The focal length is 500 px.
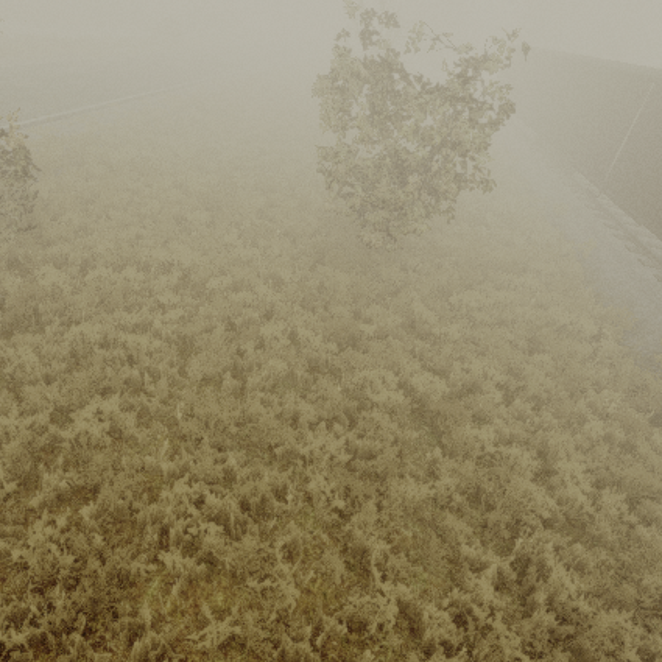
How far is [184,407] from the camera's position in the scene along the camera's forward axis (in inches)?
280

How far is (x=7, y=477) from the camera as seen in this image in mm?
5668

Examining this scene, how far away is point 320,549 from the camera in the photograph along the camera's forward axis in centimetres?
639

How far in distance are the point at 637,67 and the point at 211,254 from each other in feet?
59.5

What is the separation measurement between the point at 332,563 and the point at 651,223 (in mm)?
13445

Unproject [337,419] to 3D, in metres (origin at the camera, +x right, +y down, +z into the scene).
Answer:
(0.04, 1.36, 8.24)

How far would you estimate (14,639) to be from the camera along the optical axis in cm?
437

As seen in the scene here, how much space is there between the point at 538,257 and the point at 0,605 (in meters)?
14.6

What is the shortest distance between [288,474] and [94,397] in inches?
116

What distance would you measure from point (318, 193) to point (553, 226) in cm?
834

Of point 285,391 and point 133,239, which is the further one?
point 133,239

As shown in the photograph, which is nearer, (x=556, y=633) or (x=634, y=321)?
(x=556, y=633)

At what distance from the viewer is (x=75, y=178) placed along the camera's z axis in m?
13.0

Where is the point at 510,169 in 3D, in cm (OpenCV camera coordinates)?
(868, -811, 2501)

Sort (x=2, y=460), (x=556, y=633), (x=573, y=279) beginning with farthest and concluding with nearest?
(x=573, y=279) > (x=556, y=633) > (x=2, y=460)

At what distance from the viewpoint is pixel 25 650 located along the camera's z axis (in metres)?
4.72

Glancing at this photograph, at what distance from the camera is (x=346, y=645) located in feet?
18.4

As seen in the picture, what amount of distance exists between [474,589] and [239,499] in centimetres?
287

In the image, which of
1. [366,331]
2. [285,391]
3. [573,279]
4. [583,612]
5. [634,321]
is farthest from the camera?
[573,279]

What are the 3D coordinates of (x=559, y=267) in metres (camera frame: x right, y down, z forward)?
(6.33, -1.90, 14.81)

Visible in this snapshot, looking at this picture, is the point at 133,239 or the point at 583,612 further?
the point at 133,239

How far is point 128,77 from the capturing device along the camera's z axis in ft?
82.8

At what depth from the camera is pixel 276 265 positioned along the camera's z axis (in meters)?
11.1
